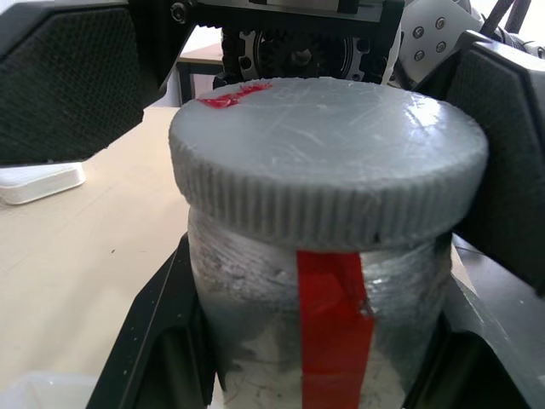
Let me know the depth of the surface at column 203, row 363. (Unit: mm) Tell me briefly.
The surface at column 203, row 363 sits about 65 mm away.
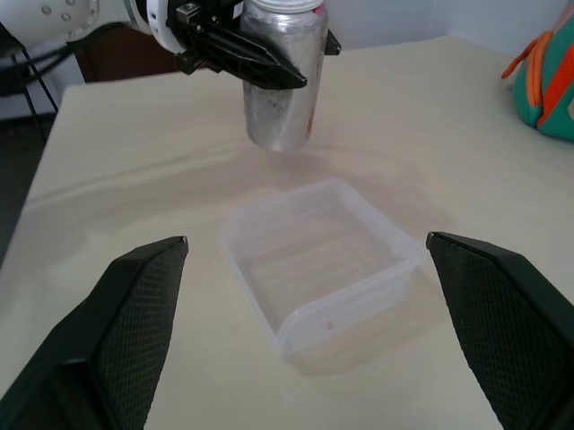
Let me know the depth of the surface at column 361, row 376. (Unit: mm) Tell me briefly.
The surface at column 361, row 376 sits about 203 mm away.
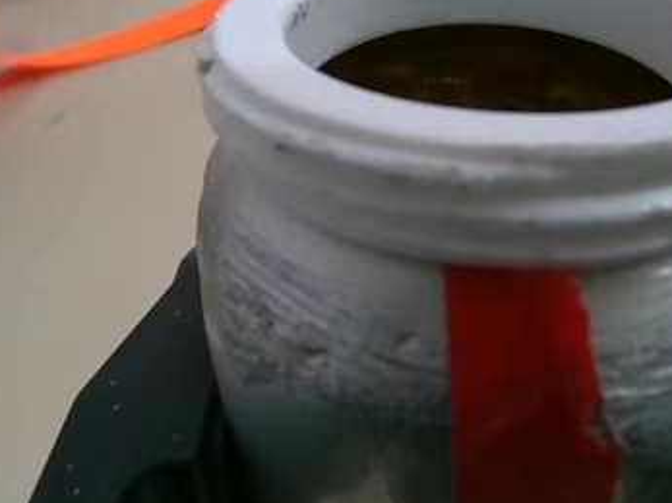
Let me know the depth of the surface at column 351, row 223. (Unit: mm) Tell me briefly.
The surface at column 351, row 223 sits about 53 mm away.
